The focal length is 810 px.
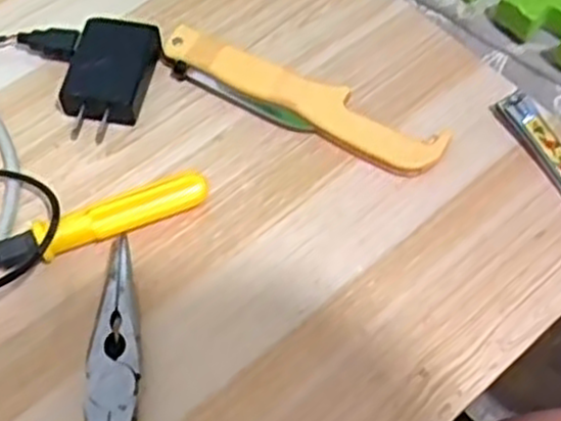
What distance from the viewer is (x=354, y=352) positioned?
36.1 cm

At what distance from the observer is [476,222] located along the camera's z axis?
0.398m

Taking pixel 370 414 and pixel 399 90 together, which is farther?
pixel 399 90

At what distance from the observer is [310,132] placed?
0.423 metres

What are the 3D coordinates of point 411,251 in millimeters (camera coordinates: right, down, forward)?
(62, 20, 389)

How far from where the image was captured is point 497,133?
1.405ft

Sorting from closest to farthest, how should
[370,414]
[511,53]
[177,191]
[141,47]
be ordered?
[370,414] → [177,191] → [141,47] → [511,53]

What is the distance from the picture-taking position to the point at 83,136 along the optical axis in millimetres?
417

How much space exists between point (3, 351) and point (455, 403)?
198 mm

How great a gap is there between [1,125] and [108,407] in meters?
0.167

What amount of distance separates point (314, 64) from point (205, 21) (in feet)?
0.222

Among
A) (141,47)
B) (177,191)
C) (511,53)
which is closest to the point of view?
(177,191)

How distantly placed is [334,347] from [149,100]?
0.168 metres

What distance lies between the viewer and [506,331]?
14.48 inches

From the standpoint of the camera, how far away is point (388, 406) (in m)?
0.349

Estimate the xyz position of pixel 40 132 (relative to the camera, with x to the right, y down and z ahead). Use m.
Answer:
(-0.125, -0.041, 0.420)

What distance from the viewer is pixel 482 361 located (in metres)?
0.360

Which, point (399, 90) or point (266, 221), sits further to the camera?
point (399, 90)

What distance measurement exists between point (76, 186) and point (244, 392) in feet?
0.447

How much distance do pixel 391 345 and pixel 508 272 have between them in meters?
0.070

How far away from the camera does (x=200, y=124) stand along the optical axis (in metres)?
0.423

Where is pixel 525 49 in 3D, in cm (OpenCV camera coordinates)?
(15.6, -10.3, 52.0)
